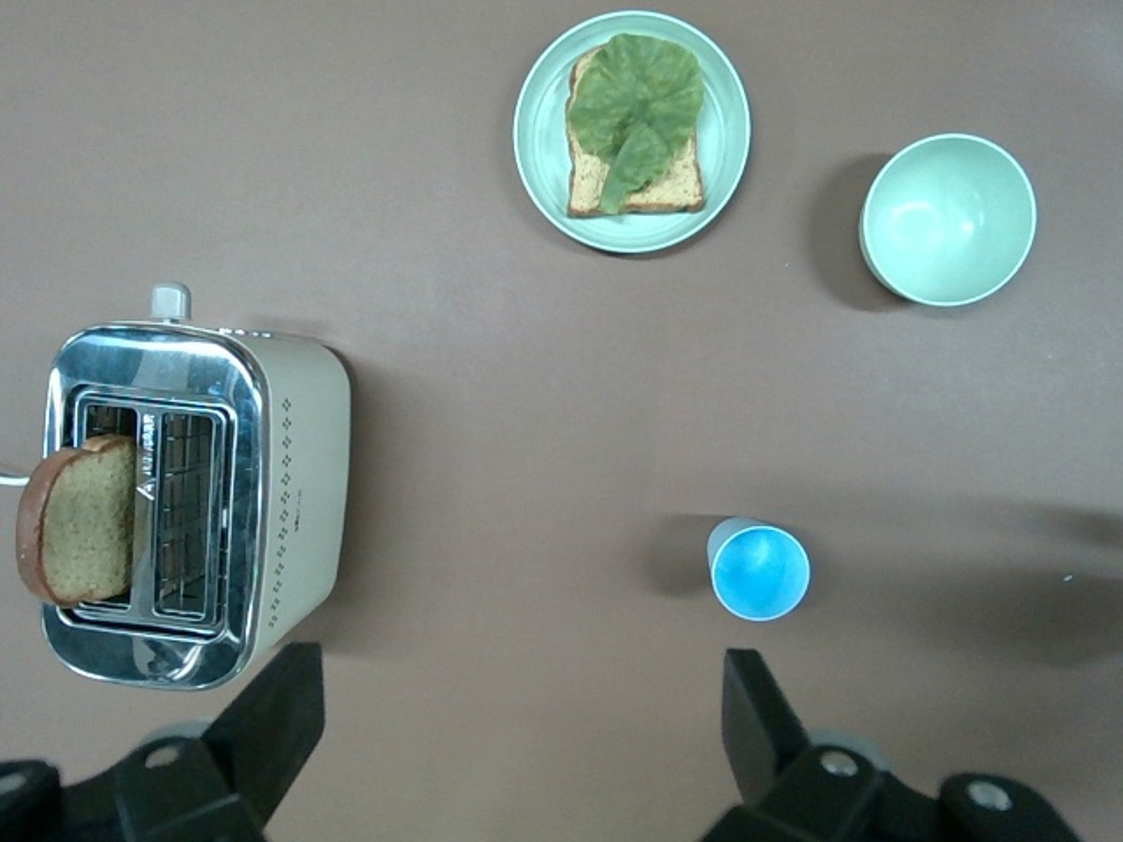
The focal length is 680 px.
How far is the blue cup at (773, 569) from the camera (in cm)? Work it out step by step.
Real size ≈ 8.0 cm
Opposite edges: (711, 569), (809, 569)
Apparent size = 809 − 711 = 98 px
Depth = focal length × real size ÷ apparent size = 680 × 8.0 ÷ 98 = 55.5 cm
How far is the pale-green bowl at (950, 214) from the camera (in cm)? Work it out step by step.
Real size ≈ 13.5 cm
Opposite edges: (922, 301), (976, 137)
Apparent size = √((976 − 922)² + (301 − 137)²) = 173 px
Depth = focal length × real size ÷ apparent size = 680 × 13.5 ÷ 173 = 53.1 cm
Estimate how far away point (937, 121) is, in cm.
58.4
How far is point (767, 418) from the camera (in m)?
0.612
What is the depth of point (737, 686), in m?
0.135
